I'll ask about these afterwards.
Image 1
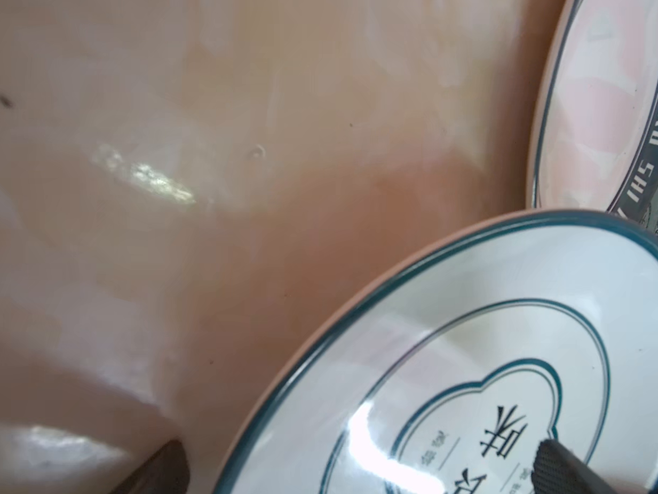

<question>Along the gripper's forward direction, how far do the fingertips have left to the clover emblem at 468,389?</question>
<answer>For the fingertips to be even with the clover emblem at 468,389, the arm must advance 1.6cm.</answer>
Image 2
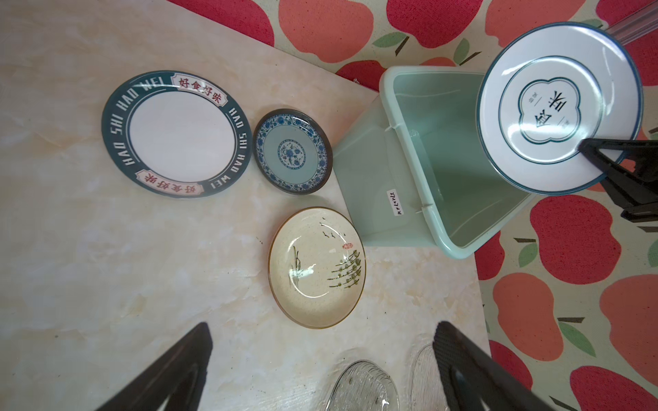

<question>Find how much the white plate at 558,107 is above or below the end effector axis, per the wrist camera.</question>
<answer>To bring the jaws onto the white plate at 558,107 vertically in the wrist view, the gripper should travel 5.9cm up.</answer>
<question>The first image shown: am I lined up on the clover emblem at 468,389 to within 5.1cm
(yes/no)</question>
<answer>yes</answer>
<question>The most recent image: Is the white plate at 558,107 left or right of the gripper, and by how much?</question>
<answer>Taken left-right from the claw, the white plate at 558,107 is located 28.3cm to the right.</answer>
